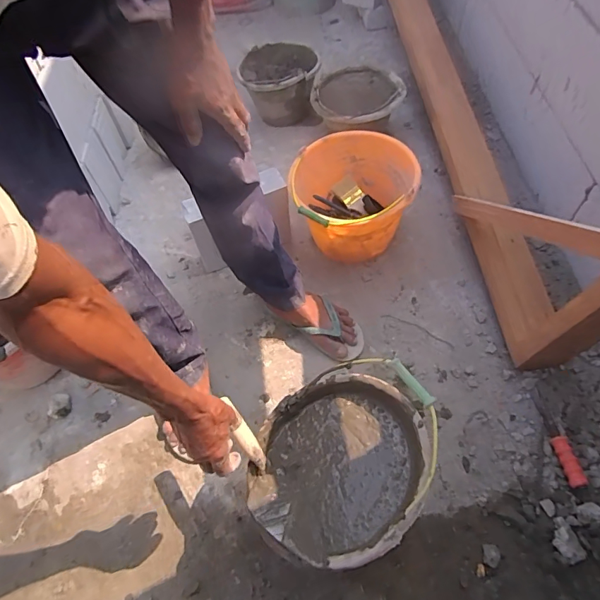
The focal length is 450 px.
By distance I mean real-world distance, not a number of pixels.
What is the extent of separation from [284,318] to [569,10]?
90.5 centimetres

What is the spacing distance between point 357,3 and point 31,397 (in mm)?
1645

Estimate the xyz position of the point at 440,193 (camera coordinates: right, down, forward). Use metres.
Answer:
(0.385, -0.293, 1.222)

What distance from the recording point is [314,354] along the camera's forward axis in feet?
3.29

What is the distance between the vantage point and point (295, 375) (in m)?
0.99

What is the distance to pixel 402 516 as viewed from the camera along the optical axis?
61.0cm

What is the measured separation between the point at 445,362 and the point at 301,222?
1.649ft

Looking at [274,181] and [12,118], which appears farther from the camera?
[274,181]

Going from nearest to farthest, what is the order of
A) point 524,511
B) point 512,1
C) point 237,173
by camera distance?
1. point 237,173
2. point 524,511
3. point 512,1

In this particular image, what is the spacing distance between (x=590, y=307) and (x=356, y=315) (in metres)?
0.48

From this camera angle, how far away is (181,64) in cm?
53.1

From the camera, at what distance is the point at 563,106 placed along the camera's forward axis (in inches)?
39.88

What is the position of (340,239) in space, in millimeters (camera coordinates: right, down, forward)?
(93, -139, 1026)

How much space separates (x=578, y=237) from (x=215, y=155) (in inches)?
22.31

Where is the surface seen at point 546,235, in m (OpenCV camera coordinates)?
(0.428, -0.112, 0.775)

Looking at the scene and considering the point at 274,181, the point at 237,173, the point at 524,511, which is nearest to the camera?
the point at 237,173

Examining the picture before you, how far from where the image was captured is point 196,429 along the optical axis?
22.37 inches

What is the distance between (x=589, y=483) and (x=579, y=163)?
65.9 centimetres

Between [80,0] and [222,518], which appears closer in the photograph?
[80,0]

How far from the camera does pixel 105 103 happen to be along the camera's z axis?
1.28 metres

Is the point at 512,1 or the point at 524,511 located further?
the point at 512,1

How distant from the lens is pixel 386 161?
1.09m

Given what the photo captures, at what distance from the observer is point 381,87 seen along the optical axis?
1.25 m
